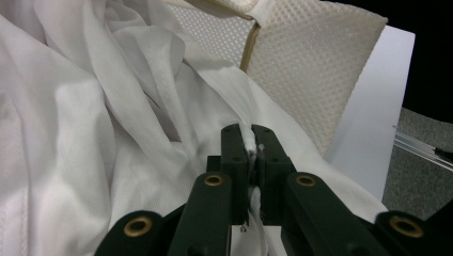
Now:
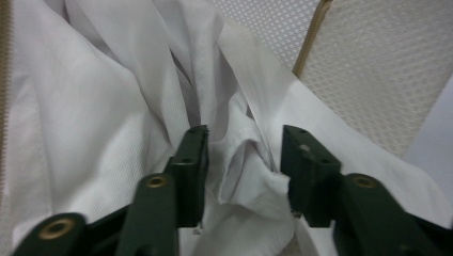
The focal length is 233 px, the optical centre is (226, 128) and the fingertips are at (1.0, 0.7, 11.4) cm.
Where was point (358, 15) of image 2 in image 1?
[281, 40]
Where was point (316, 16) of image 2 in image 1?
[249, 40]
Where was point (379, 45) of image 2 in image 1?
[299, 64]
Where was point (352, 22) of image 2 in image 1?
[276, 46]
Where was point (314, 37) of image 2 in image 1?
[249, 58]
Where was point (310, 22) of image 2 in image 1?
[244, 46]
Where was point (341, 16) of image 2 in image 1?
[268, 41]
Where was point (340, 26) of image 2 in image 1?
[268, 48]
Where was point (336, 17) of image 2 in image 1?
[263, 42]
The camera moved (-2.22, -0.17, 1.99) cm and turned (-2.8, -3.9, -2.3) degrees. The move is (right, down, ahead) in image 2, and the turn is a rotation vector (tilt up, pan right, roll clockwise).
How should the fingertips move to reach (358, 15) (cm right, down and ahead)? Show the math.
Same point in image 1: (281, 40)
Lens distortion: small
With the camera's turn undone = (281, 40) rotated by (2.8, 3.9, 2.3) degrees = (303, 28)
Parallax in x = 303 - 358 = -55 px
Pixels from centre = 303 - 226 = 77 px
Depth = (focal length * move right - pixels from centre * move ahead) / parallax = (233 * (-2.22) - 77 * 1.99) / (-55) = (-517.26 - 153.23) / (-55) = -670.49 / (-55) = 12.2 cm
Right of the camera = (x - centre x) * depth / focal length = (358 - 226) * 12.2 / 233 = 6.9 cm
Down from the camera = (y - centre y) * depth / focal length = (15 - 128) * 12.2 / 233 = -5.9 cm
Offset = (right, down, depth) - fingertips = (6.9, -5.9, 12.2) - (1.0, 0.7, 11.4) = (5.9, -6.6, 0.8) cm
Between the fingers? no
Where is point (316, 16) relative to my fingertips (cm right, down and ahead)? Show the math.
Same point in image 1: (249, 40)
Lens distortion: small
With the camera's turn undone = (249, 40) rotated by (2.8, 3.9, 2.3) degrees = (270, 27)
Parallax in x = 270 - 316 = -46 px
Pixels from centre = 270 - 226 = 44 px
Depth = (focal length * move right - pixels from centre * move ahead) / parallax = (233 * (-2.22) - 44 * 1.99) / (-46) = (-517.26 - 87.56) / (-46) = -604.82 / (-46) = 13.1 cm
Right of the camera = (x - centre x) * depth / focal length = (316 - 226) * 13.1 / 233 = 5.1 cm
Down from the camera = (y - centre y) * depth / focal length = (16 - 128) * 13.1 / 233 = -6.3 cm
Offset = (right, down, depth) - fingertips = (5.1, -6.3, 13.1) - (1.0, 0.7, 11.4) = (4.1, -7.0, 1.7) cm
Between the fingers? no
